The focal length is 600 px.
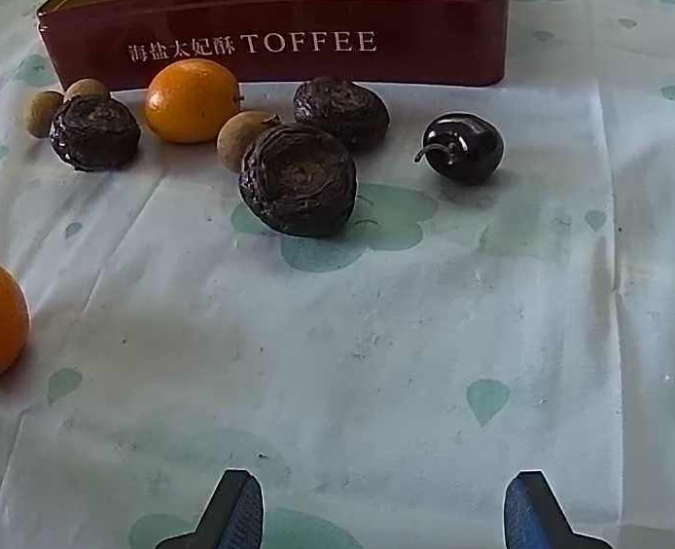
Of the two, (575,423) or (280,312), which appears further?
(280,312)

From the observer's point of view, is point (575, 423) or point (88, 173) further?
point (88, 173)

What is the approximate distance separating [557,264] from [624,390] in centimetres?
4.8

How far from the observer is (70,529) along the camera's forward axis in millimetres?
141

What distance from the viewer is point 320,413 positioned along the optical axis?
0.157 meters

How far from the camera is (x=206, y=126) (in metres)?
0.231

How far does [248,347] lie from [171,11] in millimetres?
168

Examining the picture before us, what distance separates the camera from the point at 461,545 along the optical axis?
0.422 feet

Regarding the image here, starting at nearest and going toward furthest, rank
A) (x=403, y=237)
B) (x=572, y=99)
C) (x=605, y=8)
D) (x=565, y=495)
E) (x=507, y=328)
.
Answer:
1. (x=565, y=495)
2. (x=507, y=328)
3. (x=403, y=237)
4. (x=572, y=99)
5. (x=605, y=8)

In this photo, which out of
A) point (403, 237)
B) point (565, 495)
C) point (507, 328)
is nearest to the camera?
point (565, 495)

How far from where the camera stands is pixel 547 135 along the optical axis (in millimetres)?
224

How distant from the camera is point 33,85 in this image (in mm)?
315

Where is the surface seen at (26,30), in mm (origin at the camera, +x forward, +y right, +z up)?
(389, -239, 191)

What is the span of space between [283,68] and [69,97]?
0.333ft

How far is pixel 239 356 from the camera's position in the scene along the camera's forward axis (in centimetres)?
17.2

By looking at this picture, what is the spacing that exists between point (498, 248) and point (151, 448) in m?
0.122

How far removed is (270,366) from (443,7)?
0.160 m

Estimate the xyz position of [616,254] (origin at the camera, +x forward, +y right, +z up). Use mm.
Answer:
(180, 90, 8)

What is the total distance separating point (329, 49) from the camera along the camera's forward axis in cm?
25.2

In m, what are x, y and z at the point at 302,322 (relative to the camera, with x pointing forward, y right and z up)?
(0.177, -0.010, -0.014)

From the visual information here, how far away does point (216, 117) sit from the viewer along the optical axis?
9.10 inches

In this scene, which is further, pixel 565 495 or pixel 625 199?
pixel 625 199

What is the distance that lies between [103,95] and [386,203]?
137 millimetres
